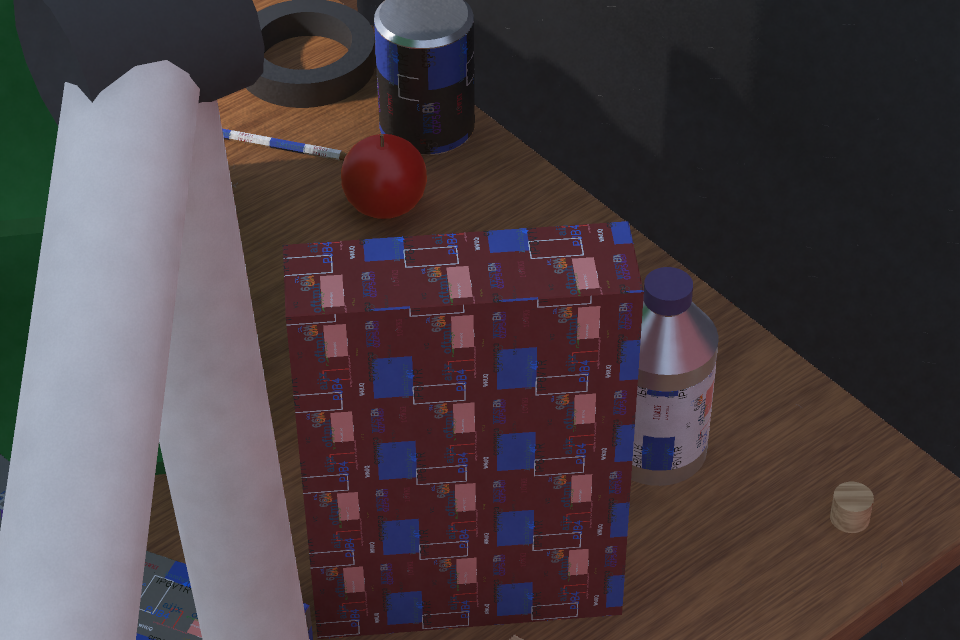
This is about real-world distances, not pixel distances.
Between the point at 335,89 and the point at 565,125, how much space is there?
282mm

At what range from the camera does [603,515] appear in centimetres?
123.1

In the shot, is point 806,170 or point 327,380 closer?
point 327,380

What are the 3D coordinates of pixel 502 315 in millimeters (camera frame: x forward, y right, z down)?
(1108, 12, -2)

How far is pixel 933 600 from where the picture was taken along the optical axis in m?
1.74

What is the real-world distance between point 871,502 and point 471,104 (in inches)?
18.26

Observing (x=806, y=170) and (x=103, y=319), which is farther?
(x=806, y=170)

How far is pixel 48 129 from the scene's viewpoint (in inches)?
50.10

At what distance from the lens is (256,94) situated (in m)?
1.66

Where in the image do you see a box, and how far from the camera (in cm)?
[465,424], 116.4 cm

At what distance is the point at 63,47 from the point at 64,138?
0.03m

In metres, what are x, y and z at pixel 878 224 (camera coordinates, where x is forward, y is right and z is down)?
(1.575, 0.298, -0.071)

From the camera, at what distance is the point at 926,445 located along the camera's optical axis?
5.425 ft

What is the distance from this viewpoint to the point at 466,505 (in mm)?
1213

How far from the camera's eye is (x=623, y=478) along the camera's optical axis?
3.967 feet

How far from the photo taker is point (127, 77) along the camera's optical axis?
757mm

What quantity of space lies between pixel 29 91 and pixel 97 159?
0.58 meters

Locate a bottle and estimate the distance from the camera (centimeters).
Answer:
(673, 381), 130.6 centimeters

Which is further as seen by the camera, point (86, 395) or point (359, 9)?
point (359, 9)
